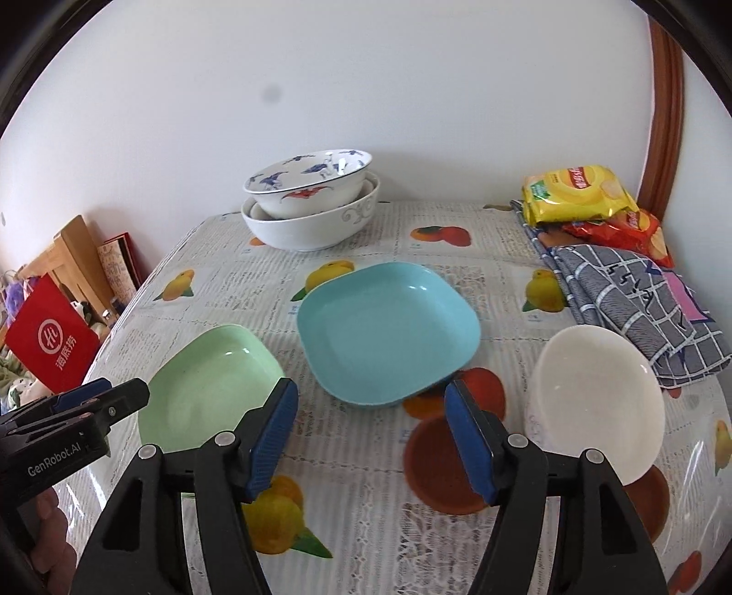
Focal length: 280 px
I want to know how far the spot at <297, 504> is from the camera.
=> 0.158 m
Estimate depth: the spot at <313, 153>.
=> 0.402 m
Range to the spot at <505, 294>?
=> 0.281 m
